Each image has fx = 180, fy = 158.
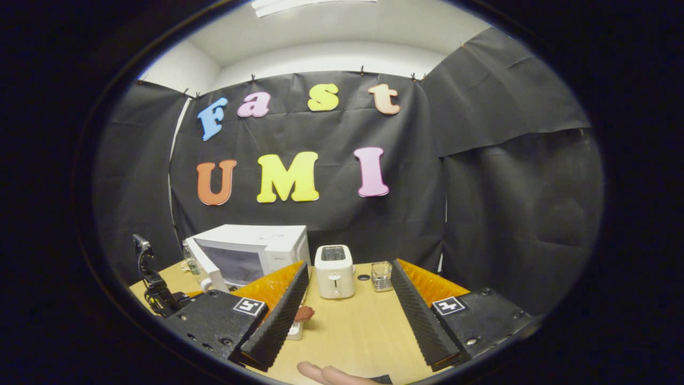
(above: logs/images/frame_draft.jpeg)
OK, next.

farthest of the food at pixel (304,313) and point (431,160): point (431,160)
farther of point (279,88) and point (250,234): point (279,88)
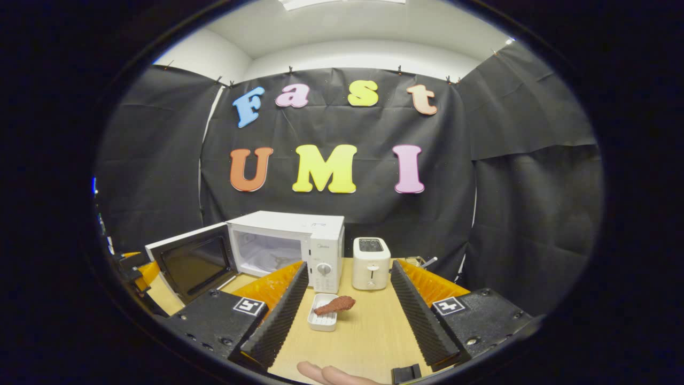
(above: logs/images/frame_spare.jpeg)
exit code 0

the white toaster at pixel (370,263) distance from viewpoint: 512 mm
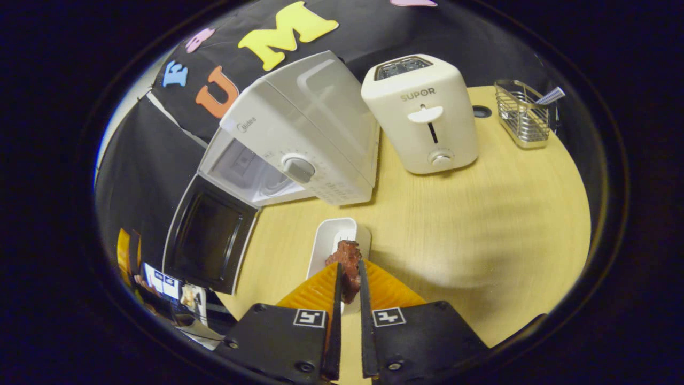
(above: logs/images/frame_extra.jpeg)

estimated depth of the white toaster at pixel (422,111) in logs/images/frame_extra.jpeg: 141 mm
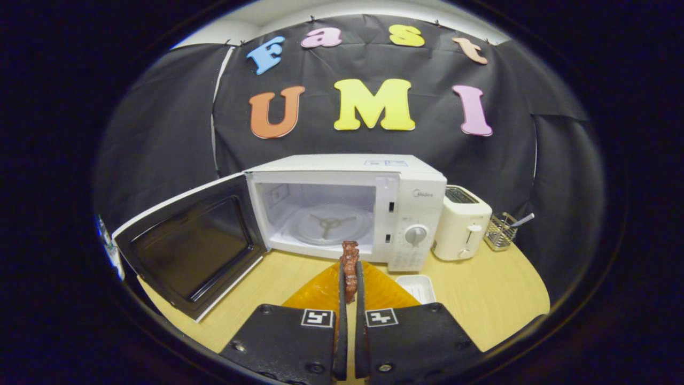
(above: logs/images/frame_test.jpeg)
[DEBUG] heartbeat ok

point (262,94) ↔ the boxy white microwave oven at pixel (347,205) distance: 752 mm
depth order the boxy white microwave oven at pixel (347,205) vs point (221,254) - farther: the boxy white microwave oven at pixel (347,205)
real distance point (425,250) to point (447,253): 109 mm
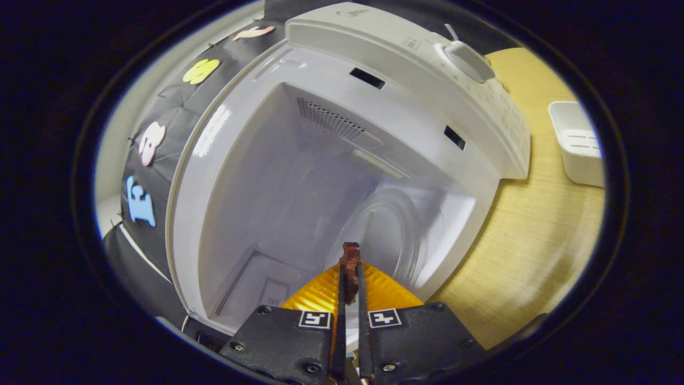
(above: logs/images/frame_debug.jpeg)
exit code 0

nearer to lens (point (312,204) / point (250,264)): point (250,264)
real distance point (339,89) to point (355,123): 30 mm
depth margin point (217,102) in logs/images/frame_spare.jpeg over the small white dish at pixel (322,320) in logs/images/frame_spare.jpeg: 438 mm
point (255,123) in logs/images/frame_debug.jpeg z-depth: 91 mm
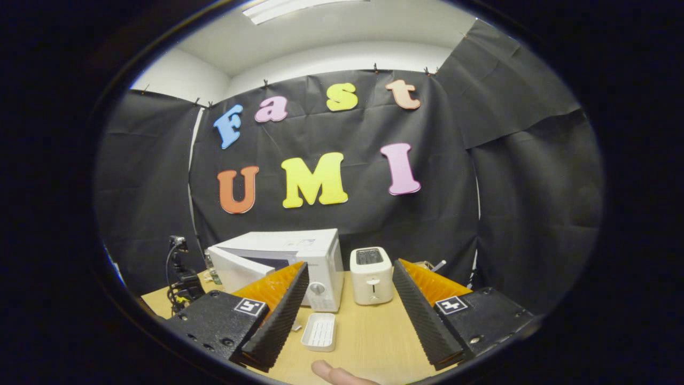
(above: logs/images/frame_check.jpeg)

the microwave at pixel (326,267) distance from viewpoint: 404 mm
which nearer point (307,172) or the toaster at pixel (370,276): the toaster at pixel (370,276)
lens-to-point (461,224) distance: 774 mm
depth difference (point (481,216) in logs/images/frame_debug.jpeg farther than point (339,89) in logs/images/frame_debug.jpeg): 34 mm
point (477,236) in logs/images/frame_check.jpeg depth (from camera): 752 mm
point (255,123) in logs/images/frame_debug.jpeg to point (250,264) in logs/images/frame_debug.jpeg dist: 312 mm
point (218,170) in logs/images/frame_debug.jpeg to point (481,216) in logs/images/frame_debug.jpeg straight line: 206 mm
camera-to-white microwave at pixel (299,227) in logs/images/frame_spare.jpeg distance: 566 mm
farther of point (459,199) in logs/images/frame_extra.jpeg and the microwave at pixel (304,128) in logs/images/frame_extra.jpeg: point (459,199) in logs/images/frame_extra.jpeg
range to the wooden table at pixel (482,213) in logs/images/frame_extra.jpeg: 164 mm
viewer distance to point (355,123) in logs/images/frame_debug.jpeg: 109 mm
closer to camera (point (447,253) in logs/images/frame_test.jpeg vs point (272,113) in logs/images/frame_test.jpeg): point (447,253) in logs/images/frame_test.jpeg
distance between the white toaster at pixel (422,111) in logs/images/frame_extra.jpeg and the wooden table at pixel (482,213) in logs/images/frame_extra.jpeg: 156 mm
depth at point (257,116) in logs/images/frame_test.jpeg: 693 mm
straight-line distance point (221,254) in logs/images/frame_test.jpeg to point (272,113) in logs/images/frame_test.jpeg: 714 mm
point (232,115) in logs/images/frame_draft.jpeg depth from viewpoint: 818 mm
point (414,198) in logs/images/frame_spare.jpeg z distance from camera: 897 mm
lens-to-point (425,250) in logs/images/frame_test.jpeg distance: 305 mm
